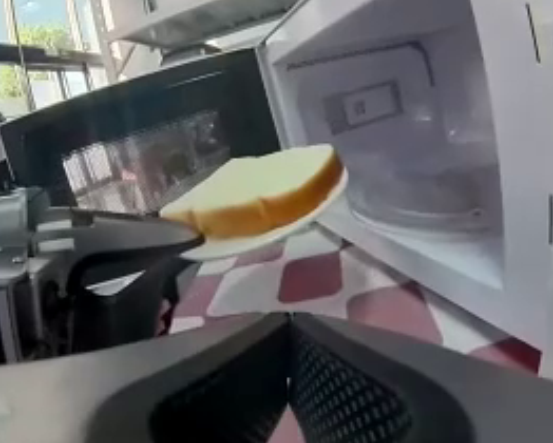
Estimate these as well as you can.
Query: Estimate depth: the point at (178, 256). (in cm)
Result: About 21.3 cm
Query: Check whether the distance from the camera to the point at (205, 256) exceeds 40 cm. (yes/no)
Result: No
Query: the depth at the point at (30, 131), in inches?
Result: About 12.9 in
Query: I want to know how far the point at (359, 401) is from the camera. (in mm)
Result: About 76 mm
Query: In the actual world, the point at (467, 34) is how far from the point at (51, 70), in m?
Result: About 5.926 m
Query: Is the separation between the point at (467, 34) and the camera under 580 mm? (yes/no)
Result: Yes
